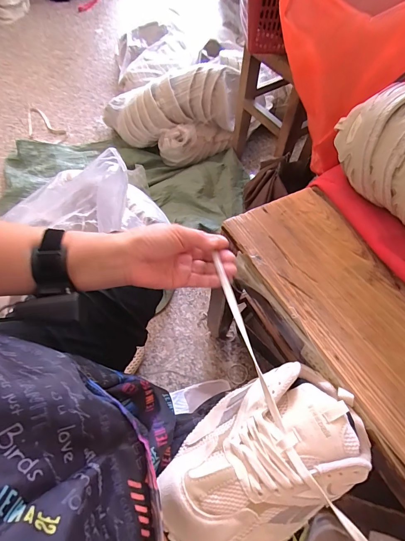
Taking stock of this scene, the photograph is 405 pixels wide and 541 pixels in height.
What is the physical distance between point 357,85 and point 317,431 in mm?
494

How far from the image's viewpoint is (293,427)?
305 mm

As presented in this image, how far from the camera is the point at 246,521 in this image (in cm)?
28.8

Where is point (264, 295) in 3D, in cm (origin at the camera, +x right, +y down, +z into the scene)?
(7.9, 3.1, 40.1)

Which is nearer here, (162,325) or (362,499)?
(362,499)

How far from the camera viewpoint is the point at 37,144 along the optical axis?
41.53 inches

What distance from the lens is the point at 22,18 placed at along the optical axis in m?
1.310

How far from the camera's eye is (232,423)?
1.093 feet

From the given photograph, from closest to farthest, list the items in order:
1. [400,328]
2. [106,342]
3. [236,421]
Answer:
[236,421] → [400,328] → [106,342]

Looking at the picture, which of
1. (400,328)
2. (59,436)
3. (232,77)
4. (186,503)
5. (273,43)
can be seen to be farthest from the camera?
(232,77)

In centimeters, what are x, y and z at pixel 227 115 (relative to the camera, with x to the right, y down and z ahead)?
(8.2, -50.4, 102.7)

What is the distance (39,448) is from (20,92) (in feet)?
4.525

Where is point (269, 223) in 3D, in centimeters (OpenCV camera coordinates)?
(9.4, -6.5, 43.9)

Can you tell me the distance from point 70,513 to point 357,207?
0.460 m

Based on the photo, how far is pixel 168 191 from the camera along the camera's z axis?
1022mm

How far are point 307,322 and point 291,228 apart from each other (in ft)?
0.446

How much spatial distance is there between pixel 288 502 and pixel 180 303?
24.36 inches

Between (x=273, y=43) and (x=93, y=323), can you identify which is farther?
(x=273, y=43)

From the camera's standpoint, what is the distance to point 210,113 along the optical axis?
0.995 meters

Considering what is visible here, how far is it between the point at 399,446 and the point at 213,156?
3.297ft

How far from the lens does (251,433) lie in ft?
1.019

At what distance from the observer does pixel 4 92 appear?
1.173 metres
